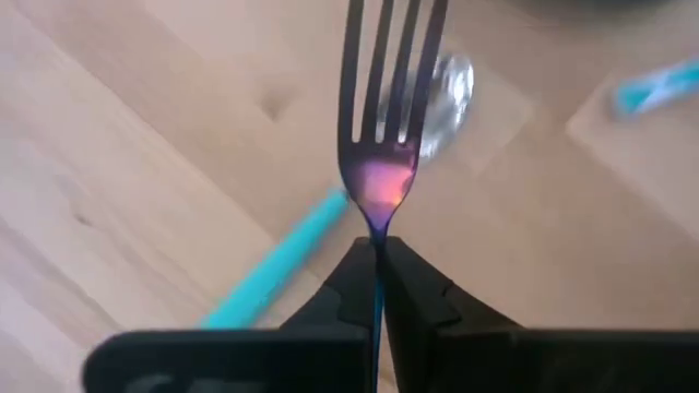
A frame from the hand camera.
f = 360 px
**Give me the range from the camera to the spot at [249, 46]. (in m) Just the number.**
0.195

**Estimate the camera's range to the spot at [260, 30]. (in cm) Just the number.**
19.5

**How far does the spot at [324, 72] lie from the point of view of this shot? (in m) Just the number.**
0.192

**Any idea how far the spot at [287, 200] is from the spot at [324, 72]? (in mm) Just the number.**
73

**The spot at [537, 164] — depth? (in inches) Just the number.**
7.1

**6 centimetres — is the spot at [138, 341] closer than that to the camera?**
Yes

